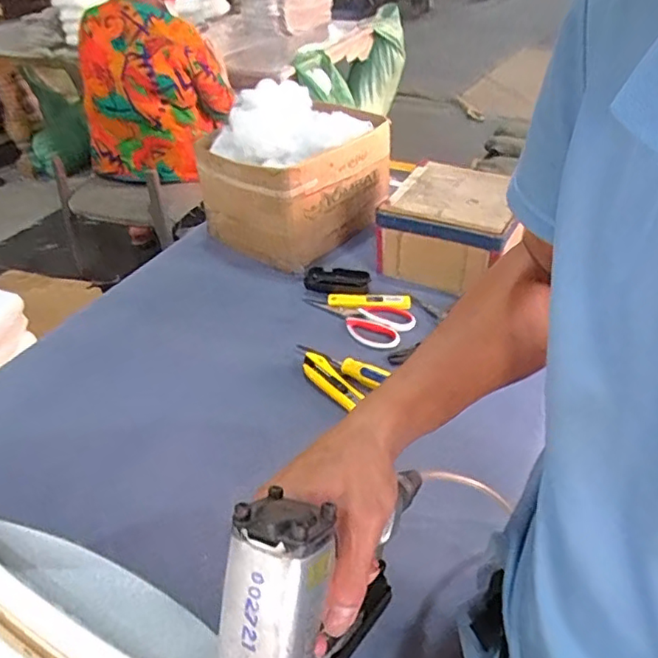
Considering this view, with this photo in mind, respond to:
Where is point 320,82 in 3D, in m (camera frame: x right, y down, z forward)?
(-0.034, -0.972, 2.283)

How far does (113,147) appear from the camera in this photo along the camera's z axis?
6.836 ft

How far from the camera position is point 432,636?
0.546m

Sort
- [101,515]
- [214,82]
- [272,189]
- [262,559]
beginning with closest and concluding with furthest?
[262,559] < [101,515] < [272,189] < [214,82]

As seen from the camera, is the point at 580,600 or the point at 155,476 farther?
the point at 155,476

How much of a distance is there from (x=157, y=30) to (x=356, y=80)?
1196mm

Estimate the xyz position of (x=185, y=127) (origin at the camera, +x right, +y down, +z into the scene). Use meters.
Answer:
(-0.490, -0.686, 1.973)

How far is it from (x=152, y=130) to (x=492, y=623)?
1.894 m

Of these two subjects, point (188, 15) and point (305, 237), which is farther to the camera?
point (188, 15)

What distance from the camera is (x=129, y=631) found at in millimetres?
371

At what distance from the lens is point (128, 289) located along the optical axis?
3.428 ft

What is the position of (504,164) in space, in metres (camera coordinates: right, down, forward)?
(0.692, -0.648, 2.281)

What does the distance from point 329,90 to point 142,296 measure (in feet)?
5.375

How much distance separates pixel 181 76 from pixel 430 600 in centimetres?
175.8

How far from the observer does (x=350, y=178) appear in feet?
3.384

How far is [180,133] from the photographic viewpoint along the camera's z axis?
197.3 centimetres

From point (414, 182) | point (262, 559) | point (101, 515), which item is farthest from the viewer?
point (414, 182)

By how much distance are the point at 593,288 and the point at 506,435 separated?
1.653 feet

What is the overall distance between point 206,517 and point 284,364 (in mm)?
260

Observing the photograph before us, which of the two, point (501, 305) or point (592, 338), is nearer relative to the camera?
point (592, 338)

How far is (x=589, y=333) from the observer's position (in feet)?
0.953

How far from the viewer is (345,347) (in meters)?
0.866

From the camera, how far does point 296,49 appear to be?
8.143ft
